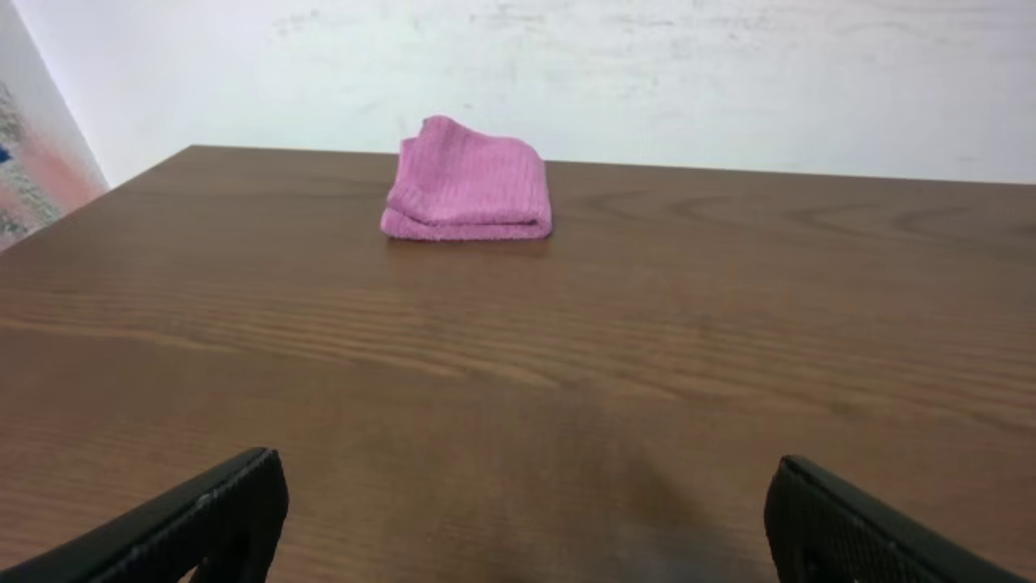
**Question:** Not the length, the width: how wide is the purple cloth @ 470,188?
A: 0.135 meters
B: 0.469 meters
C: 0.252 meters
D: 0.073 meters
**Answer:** A

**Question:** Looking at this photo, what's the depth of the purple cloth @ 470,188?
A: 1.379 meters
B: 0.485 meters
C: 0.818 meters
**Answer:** B

